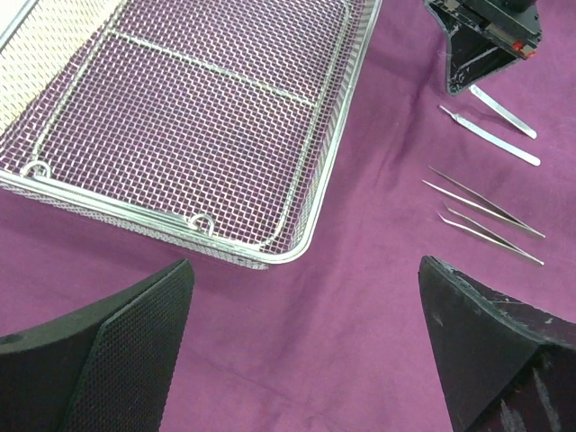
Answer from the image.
In which lateral direction, left or right, does the tweezers at (491, 209) sit relative to the gripper?
Pretty sure it's right.
how much further does the gripper need to advance to be level with the tweezers at (491, 209)
Use mm.
The tweezers at (491, 209): 171 millimeters.
Check whether the cloth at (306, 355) sits less than 420 millimeters away from the jaw tips. Reply YES or NO.
YES
